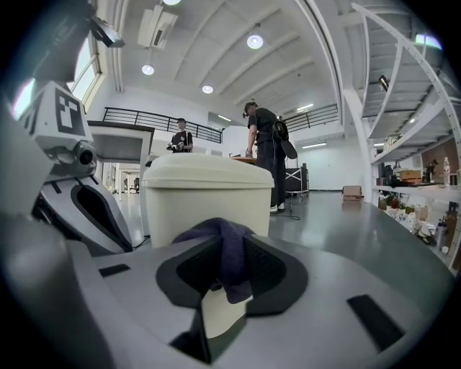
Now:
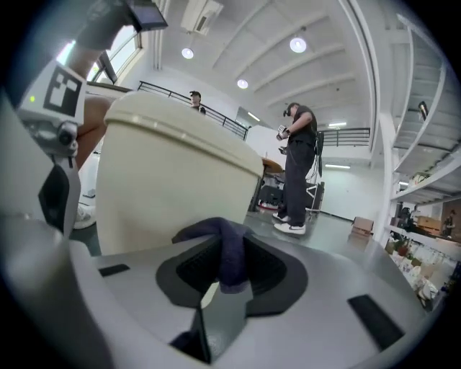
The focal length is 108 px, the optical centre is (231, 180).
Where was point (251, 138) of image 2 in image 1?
[227, 139]
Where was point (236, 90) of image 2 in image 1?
[202, 96]
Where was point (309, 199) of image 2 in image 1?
[296, 183]
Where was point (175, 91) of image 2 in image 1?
[142, 110]
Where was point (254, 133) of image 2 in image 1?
[229, 134]
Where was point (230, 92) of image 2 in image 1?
[197, 99]
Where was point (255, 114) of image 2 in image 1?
[225, 115]
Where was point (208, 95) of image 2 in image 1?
[175, 106]
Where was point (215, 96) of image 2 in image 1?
[183, 106]
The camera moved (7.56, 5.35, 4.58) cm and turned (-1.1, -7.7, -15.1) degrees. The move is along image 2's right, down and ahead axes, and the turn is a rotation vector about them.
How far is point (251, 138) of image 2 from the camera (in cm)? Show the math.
Match in image 1: (227, 139)
Lens distortion: small
With the camera's turn undone = (227, 139) rotated by (1.1, 7.7, 15.1) degrees = (253, 138)
Disparity in x = 253 − 251 = 2 px, too small to triangulate
Depth ≈ 541.4 cm
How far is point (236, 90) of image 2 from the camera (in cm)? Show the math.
Match in image 1: (202, 96)
Lens distortion: too large to triangulate
Depth ≈ 523.1 cm
